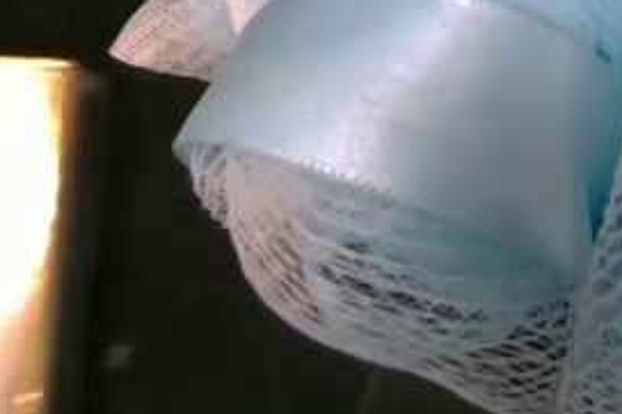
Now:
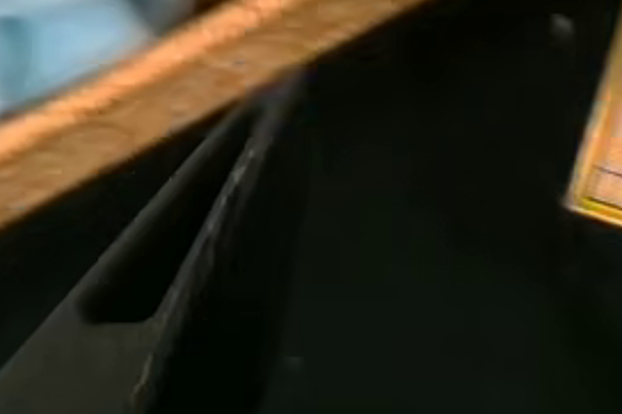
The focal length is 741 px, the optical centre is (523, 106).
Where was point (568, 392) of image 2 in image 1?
out of view
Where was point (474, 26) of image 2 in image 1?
out of view
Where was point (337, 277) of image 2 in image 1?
out of view
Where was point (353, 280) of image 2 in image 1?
out of view
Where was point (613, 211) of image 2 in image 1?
out of view
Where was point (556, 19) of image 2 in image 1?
out of view
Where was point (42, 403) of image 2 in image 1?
on the gripper
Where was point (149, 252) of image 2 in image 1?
on the gripper
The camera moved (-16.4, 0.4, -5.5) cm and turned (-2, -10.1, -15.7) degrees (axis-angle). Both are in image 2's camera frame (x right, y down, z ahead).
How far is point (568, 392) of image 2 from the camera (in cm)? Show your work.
Match in image 1: out of view, so can't triangulate
Depth ≈ 23.1 cm
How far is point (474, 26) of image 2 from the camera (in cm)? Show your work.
Match in image 1: out of view, so can't triangulate
Depth ≈ 23.9 cm
